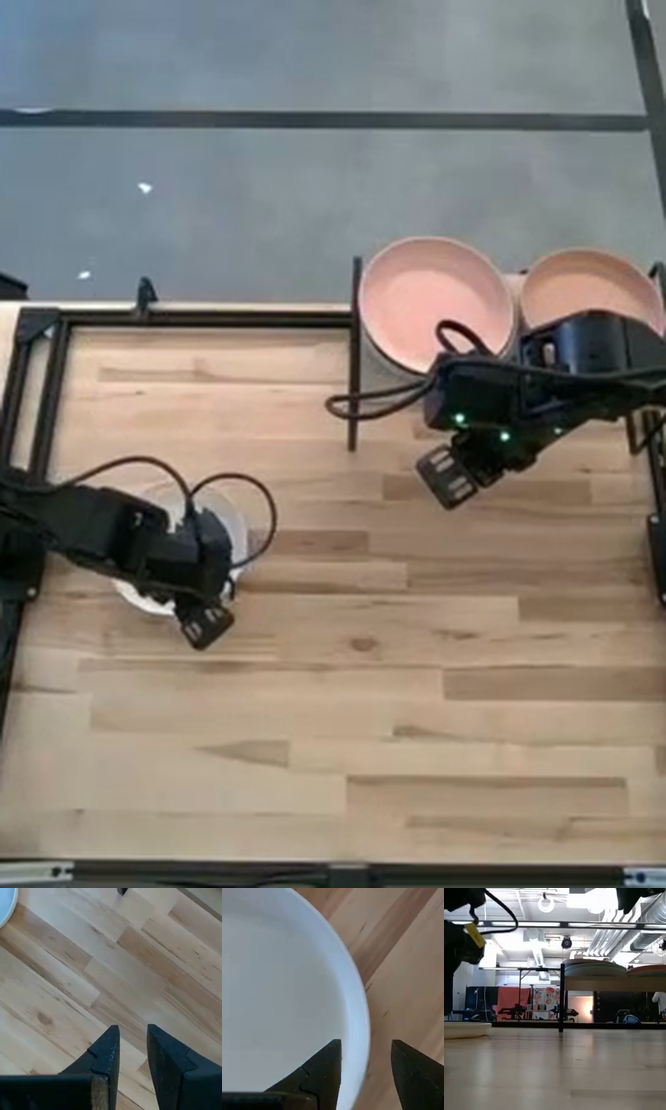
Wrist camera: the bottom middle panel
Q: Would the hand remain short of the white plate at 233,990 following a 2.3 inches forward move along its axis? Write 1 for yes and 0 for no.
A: 0
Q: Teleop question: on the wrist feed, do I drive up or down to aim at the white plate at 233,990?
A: Up.
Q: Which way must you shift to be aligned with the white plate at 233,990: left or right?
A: Left.
